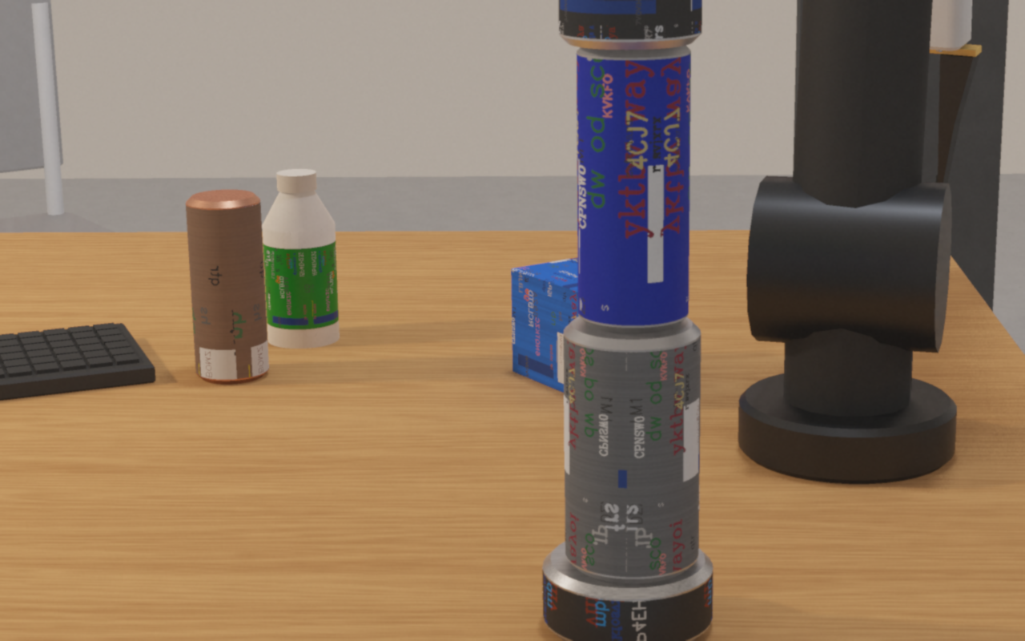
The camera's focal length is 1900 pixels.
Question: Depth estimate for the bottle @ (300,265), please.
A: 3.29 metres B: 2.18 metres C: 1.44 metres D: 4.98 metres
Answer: C: 1.44 metres

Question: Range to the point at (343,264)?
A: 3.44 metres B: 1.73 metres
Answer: B: 1.73 metres

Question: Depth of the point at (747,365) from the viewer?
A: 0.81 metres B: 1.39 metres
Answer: B: 1.39 metres

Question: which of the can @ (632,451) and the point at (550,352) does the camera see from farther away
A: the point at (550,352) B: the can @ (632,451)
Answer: A: the point at (550,352)

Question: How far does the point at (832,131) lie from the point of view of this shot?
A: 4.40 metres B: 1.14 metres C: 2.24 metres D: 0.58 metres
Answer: B: 1.14 metres

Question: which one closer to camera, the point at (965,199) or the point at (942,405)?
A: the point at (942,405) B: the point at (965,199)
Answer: A: the point at (942,405)

